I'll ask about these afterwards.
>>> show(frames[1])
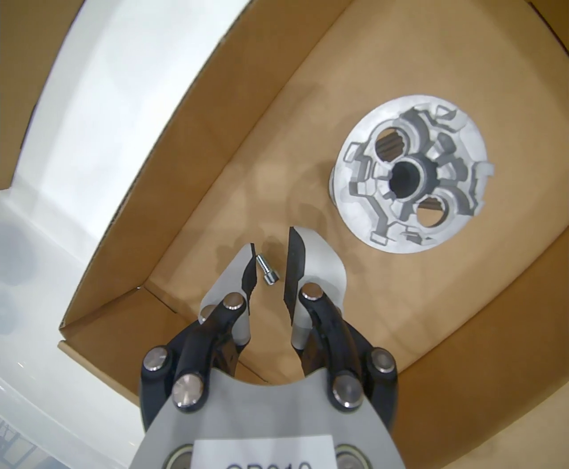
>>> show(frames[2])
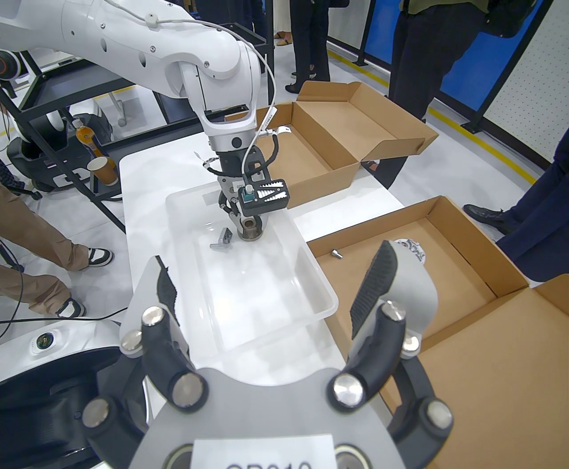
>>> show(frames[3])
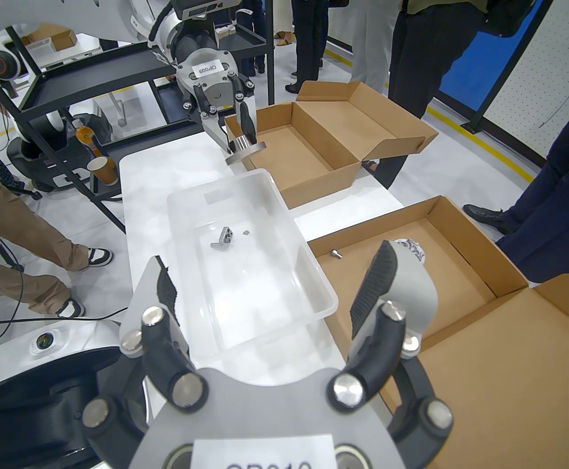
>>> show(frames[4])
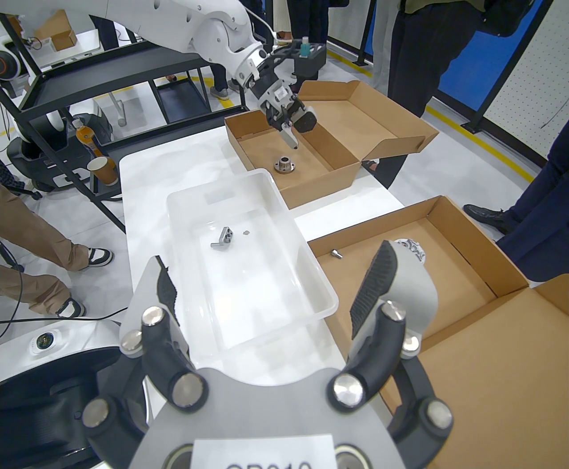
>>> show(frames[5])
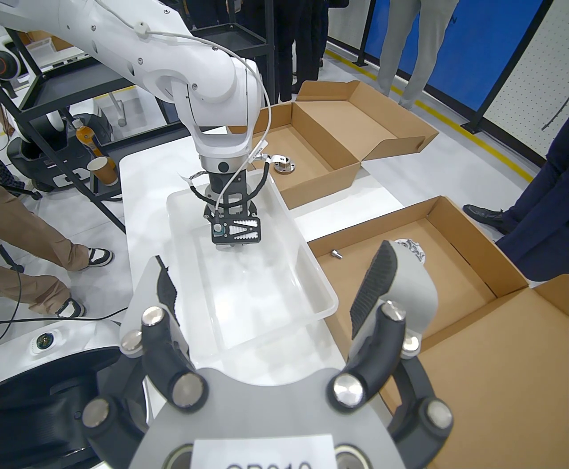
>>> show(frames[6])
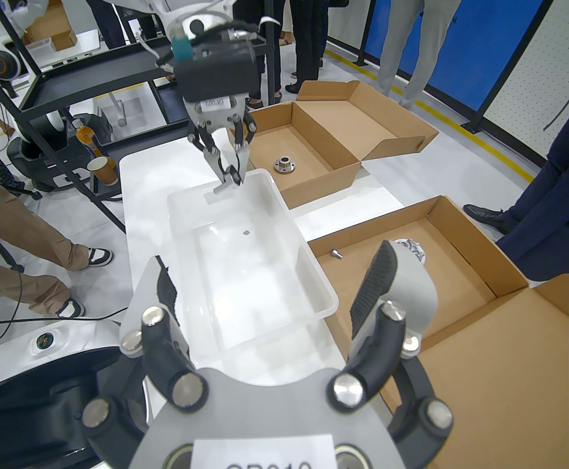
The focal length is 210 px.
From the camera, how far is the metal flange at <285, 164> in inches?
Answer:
21.0 inches
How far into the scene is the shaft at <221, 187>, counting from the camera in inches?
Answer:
12.6 inches
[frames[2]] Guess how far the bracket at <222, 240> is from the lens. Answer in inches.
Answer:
16.8 inches
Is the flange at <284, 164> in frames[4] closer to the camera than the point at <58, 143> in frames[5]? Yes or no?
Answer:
yes
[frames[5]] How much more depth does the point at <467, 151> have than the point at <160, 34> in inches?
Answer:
55.5 inches
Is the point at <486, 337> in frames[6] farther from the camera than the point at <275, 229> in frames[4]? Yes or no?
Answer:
no
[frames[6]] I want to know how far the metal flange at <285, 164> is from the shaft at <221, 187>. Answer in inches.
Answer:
10.2 inches
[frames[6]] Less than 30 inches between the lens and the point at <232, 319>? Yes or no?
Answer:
yes
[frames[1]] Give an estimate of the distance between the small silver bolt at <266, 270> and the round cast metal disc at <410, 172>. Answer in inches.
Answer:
4.0 inches
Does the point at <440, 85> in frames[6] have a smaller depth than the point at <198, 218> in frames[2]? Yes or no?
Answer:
no
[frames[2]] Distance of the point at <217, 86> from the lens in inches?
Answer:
10.4 inches
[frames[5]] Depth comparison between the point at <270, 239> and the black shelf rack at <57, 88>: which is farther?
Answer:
the black shelf rack at <57, 88>
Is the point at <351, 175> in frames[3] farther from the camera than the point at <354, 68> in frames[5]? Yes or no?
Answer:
no
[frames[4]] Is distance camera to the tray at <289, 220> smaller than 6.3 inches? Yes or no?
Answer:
no
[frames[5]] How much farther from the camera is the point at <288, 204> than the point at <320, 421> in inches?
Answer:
16.8 inches
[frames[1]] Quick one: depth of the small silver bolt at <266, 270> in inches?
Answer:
5.8 inches
